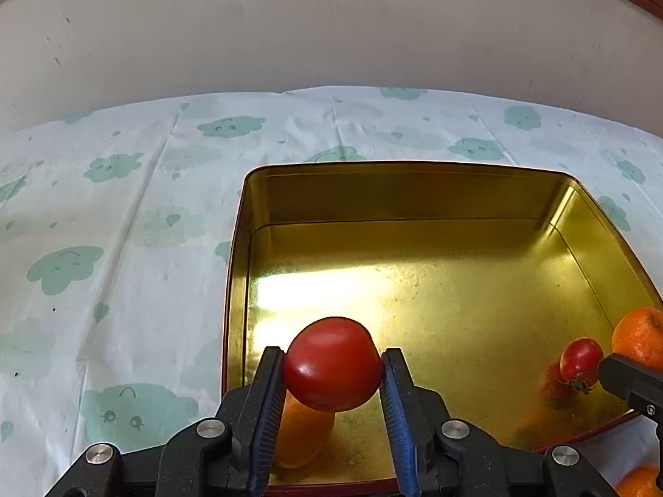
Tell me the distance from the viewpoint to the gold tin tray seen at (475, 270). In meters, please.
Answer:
0.234 m
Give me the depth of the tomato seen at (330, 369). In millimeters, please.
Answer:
105 mm
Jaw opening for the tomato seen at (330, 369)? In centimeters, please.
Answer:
3.0 cm
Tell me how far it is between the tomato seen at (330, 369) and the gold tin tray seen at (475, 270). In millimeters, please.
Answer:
163 mm
